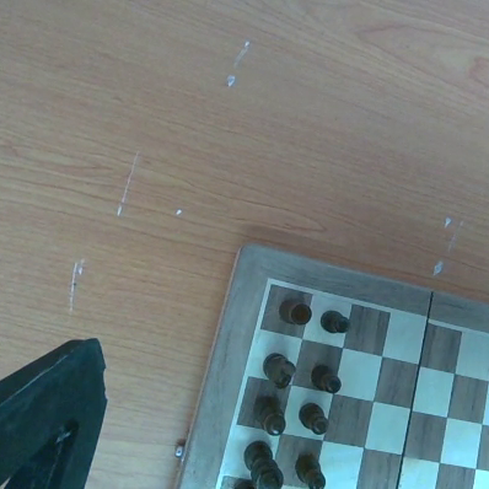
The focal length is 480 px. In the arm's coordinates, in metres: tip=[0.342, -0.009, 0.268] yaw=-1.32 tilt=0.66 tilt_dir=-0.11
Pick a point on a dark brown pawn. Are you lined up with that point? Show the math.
Dark brown pawn: pixel (323, 377)
Going straight down, the gripper lands at: (212, 308)
Error right in the image: about 0.068 m
Error up in the image: about -0.042 m
Image right, in the arm's axes = (cos(yaw), sin(yaw)) = (cos(-1.32), sin(-1.32)) = (0.248, -0.969)
Image up, in the arm's axes = (-sin(yaw), cos(yaw)) = (0.969, 0.248)
Move = error right * image right + error up * image up = 0.068 * (0.248, -0.969) + (-0.042) * (0.969, 0.248) = (-0.024, -0.076) m
Goal = tip + move = (0.342, -0.009) + (-0.024, -0.076) = (0.318, -0.085) m
Distance to move = sqrt((-0.024)^2 + (-0.076)^2) = 0.080 m
Lined up (within 0.02 m)? 0.080 >= 0.02, so no
